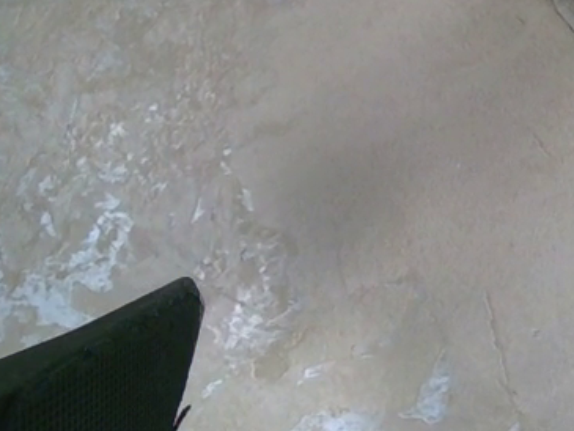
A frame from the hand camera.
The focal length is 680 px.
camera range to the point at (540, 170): 9.8in
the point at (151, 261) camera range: 10.6in
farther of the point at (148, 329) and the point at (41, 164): the point at (41, 164)
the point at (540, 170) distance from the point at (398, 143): 2.2in
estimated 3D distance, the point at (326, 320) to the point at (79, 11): 5.8in
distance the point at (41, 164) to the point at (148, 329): 6.4in
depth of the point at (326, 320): 10.3in
